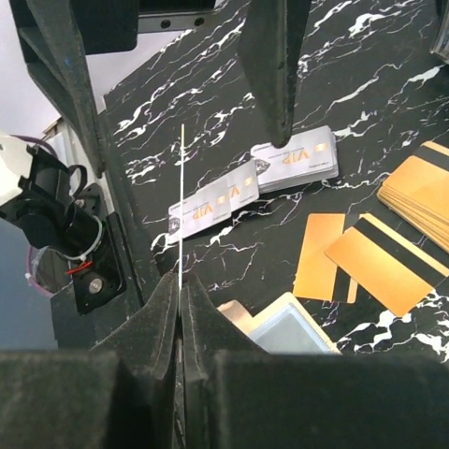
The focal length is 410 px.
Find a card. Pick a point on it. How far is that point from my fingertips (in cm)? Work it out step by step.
Where the fingertips would meet: at (179, 280), depth ~ 14.9 cm
Card: at (395, 270), depth ~ 33.2 cm
Forward = object depth - fingertip depth = 33.2 - 14.9 = 18.3 cm
Right of the fingertips ~ 17.5 cm
Down from the fingertips ~ 1.6 cm
Distance = sqrt(forward**2 + right**2 + down**2) = sqrt(18.3**2 + 17.5**2 + 1.6**2) = 25.4 cm
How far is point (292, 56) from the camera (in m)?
0.192
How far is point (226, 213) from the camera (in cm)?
43.7
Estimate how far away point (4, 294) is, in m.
0.595
